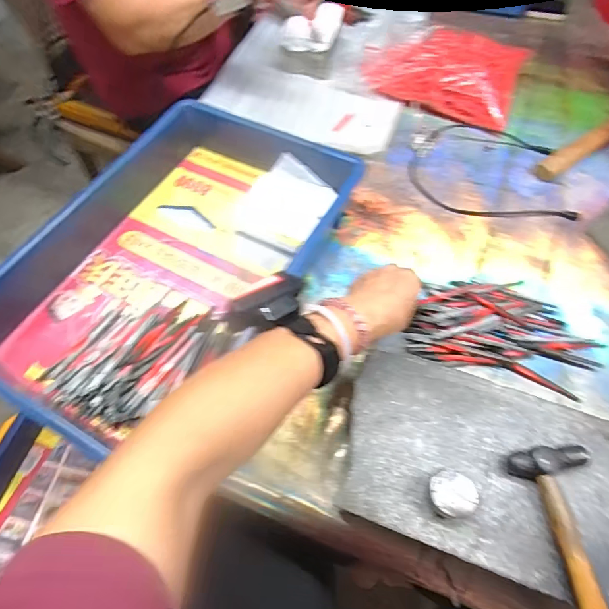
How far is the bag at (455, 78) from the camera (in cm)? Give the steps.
Edges: (362, 64), (509, 110)
True span ≈ 24.8 cm
Span in pixels = √((509 − 362)² + (110 − 64)²) = 154 px
Focal length ≈ 410 px
Depth = focal length × true span ÷ span in pixels = 410 × 24.8 ÷ 154 = 66.0 cm
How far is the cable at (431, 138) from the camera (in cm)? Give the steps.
Edges: (419, 193), (578, 213)
True span ≈ 23.0 cm
Span in pixels = √((578 − 419)² + (213 − 193)²) = 160 px
Depth = focal length × true span ÷ span in pixels = 410 × 23.0 ÷ 160 = 58.9 cm
